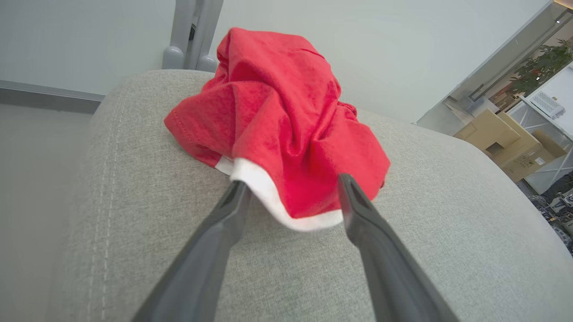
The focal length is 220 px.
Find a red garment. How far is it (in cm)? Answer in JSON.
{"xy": [265, 117], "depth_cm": 11.4}
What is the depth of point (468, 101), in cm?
336.8
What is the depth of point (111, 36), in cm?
40.3
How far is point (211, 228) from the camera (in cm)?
7.5
